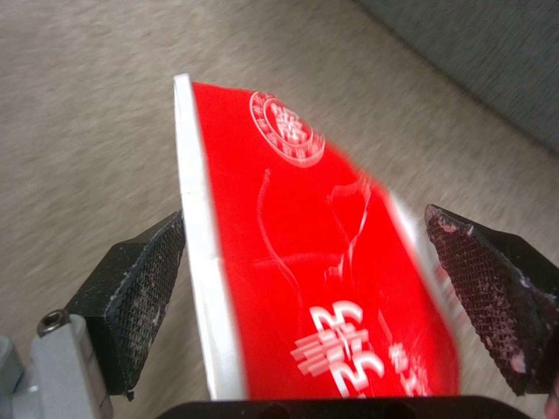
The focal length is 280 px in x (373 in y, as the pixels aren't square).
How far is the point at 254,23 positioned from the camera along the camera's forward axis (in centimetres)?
24.5

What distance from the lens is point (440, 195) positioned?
20.9 cm

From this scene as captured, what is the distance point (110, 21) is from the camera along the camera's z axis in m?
0.223

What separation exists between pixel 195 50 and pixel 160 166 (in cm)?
8.5

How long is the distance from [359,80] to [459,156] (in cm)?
9.3

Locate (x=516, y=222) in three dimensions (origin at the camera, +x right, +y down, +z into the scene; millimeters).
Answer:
(177, 8, 207)

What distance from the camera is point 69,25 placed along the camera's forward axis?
0.216 m

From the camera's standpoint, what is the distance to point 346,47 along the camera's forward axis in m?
0.249

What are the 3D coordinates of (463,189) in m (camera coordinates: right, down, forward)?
(0.140, -0.011, 0.213)

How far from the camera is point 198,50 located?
8.81 inches

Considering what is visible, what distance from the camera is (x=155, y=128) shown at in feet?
0.631

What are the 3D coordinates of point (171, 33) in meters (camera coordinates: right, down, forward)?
(-0.088, -0.107, 0.225)

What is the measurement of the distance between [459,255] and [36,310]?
201 mm

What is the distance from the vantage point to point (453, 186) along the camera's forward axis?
0.213 metres

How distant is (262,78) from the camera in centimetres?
22.4
